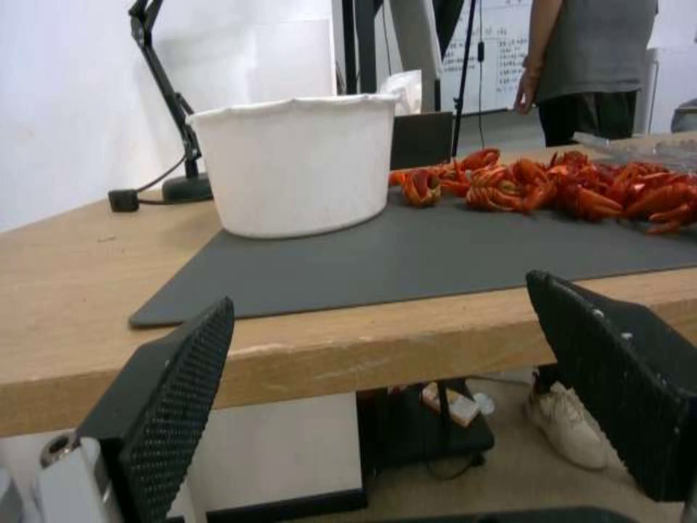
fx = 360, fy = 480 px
Operator: Point (433,30) and point (517,39): which of them is farther from the lens? Tell me briefly.
Robot: Point (517,39).
Operator: Give the depth of point (481,83) relative to the camera. Tell me briefly.
Robot: Looks like 2.58 m.
Operator: How far does point (413,402) lie from the point of view of this shot? Tell me briefly.
Robot: I'd estimate 1.33 m.
Operator: Which of these is closer to the viewer: point (443,185) or point (454,83)? Tell me briefly.
Robot: That's point (443,185).
